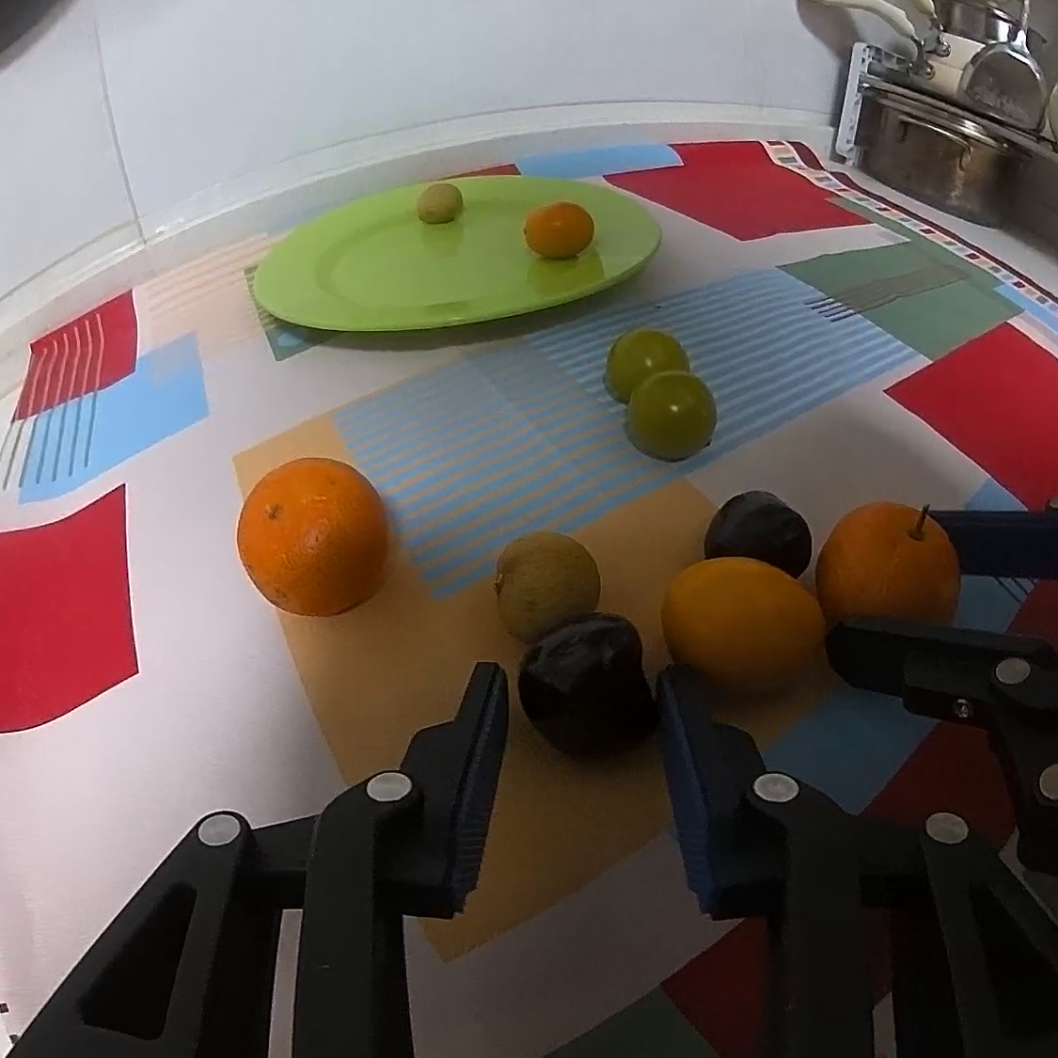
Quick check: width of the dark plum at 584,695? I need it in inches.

1.0in, roughly.

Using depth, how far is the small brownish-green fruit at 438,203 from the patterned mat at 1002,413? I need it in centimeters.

Roughly 33.5cm.

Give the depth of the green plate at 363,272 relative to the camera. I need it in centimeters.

27.3cm, roughly.

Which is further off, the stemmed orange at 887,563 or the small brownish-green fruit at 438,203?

Looks like the small brownish-green fruit.

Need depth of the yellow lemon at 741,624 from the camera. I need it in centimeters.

Approximately 11.5cm.

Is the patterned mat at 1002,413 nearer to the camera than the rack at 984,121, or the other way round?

Going with the patterned mat.

